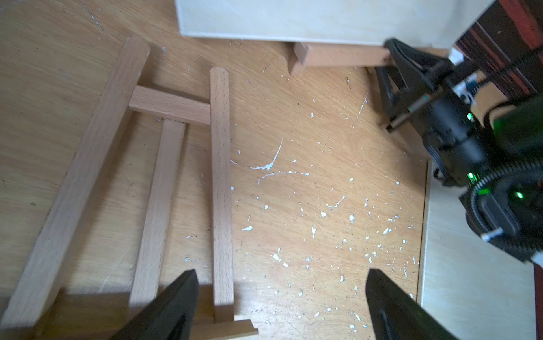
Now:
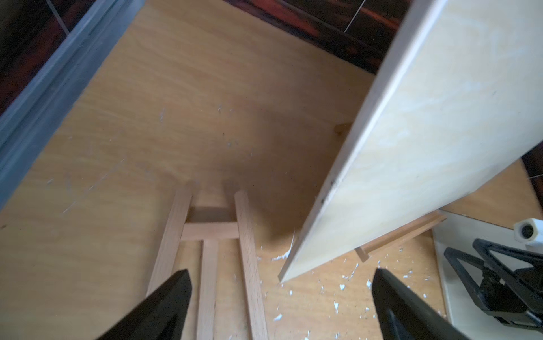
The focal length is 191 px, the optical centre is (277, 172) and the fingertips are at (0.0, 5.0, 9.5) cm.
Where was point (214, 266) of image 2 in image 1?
[175, 154]
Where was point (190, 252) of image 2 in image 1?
[146, 134]
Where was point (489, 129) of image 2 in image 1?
out of view
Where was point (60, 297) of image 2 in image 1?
out of view
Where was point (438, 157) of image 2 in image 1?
out of view
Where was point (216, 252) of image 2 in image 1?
[180, 138]
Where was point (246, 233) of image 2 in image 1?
[220, 121]
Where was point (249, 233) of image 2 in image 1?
[224, 123]
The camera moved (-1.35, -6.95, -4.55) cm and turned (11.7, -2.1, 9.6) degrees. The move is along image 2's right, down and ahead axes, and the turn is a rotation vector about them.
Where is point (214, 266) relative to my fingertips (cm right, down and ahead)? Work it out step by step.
In image 1: (175, 154)
Lens distortion: small, but non-square pixels can throw off triangulation
Depth ≈ 22.8 cm
Right of the camera ≈ -7.6 cm
Down from the camera ≈ 10.6 cm
Offset = (right, down, depth) - fingertips = (-7.6, 10.6, 22.8) - (0.0, 5.0, 9.5) = (-7.6, 5.6, 13.3) cm
Between the fingers? no
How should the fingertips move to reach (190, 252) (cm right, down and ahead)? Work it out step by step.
In image 1: (146, 134)
Lens distortion: small, but non-square pixels can throw off triangulation
Depth ≈ 24.0 cm
Right of the camera ≈ -11.0 cm
Down from the camera ≈ 9.5 cm
Offset = (right, down, depth) - fingertips = (-11.0, 9.5, 24.0) - (0.0, 5.0, 9.5) = (-11.0, 4.5, 14.5) cm
Between the fingers? no
